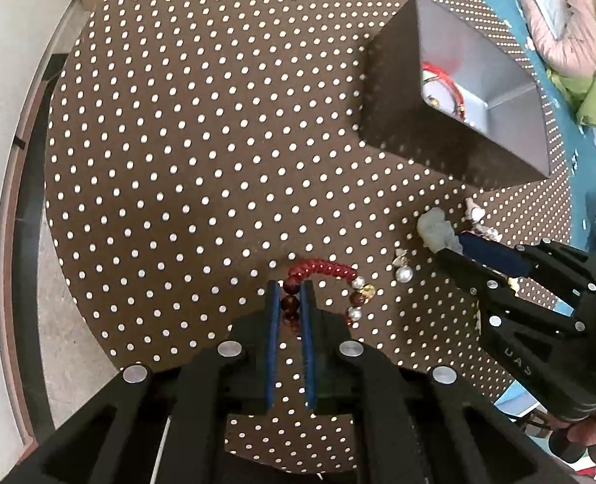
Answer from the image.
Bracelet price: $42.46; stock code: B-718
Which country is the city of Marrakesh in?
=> Morocco
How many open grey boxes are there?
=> There is one open grey box.
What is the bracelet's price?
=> $42.46
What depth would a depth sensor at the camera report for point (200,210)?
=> 168 millimeters
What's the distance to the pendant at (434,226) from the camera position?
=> 196 millimeters
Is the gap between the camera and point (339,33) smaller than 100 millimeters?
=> No
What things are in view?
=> There are two black grippers, a dark red beaded bracelet, an open grey box with a red item inside, small trinkets and a brown polka-dot cloth.
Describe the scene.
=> A black gripper reaches over a brown cloth with white polka dots, with a dark red beaded bracelet at its tips. An open grey box with a red item inside sits at the upper right. Another black gripper comes in from the right, near some small trinkets.
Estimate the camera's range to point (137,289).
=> 157 millimeters
